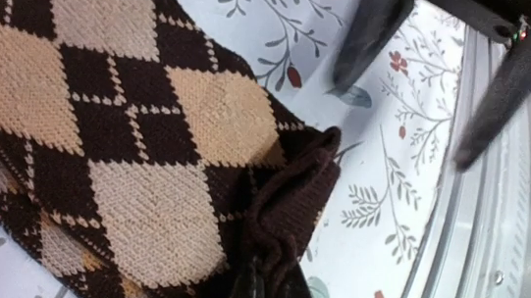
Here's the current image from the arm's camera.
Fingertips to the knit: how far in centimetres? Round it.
6 cm
